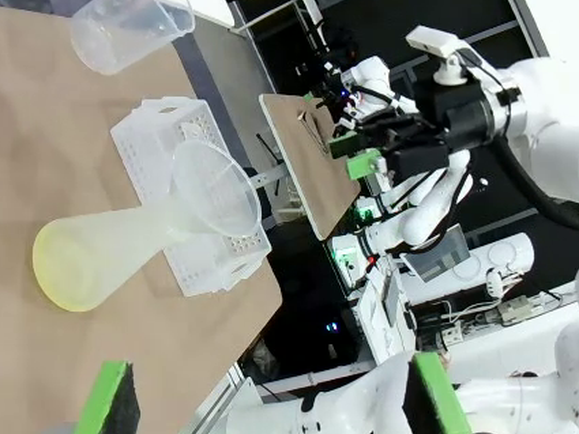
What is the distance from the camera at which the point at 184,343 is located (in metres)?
0.652

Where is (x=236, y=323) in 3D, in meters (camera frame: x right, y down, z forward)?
(-0.088, 0.176, 0.805)

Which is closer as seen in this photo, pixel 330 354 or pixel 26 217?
pixel 26 217

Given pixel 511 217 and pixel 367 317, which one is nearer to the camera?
pixel 367 317

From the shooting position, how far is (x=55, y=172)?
1.768ft

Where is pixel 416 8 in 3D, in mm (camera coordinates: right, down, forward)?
(1187, -1945, 4234)

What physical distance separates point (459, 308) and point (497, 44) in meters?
2.444

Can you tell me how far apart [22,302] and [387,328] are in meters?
1.889

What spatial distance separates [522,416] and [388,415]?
223 millimetres

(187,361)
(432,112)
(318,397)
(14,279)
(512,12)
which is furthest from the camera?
(512,12)

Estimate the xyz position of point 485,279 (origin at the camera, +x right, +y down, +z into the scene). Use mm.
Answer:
(1202, 376, 2846)

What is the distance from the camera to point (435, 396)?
0.403 feet

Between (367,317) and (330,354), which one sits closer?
(367,317)

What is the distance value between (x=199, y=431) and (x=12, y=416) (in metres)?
0.503

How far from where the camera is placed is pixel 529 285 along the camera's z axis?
179.18 inches

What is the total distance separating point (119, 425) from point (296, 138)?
6.314 ft

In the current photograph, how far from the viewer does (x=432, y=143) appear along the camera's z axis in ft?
1.677

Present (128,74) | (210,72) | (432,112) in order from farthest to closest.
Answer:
(210,72) > (128,74) > (432,112)

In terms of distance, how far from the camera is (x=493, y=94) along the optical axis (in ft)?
1.691

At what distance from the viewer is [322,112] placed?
2614 mm

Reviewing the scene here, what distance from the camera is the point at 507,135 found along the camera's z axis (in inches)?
21.17

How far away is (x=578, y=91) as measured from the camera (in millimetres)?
553

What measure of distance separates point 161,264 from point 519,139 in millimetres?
504
